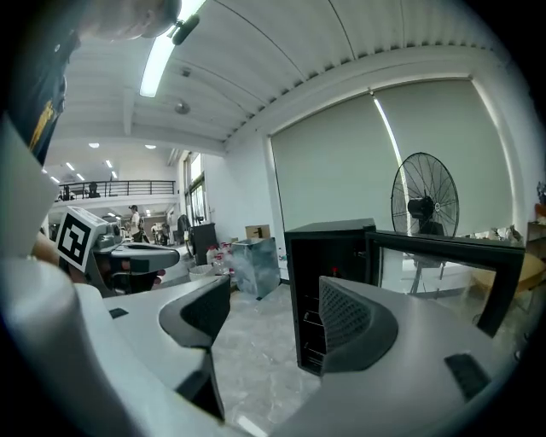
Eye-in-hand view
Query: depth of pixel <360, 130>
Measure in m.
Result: 1.245 metres.
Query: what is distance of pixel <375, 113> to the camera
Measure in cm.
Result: 107.0 centimetres.
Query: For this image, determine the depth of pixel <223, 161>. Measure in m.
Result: 2.769 metres.
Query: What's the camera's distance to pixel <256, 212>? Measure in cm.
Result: 221.4 centimetres.
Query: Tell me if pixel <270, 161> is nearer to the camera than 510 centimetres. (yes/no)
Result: Yes.
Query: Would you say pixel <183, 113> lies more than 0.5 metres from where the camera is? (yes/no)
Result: Yes.
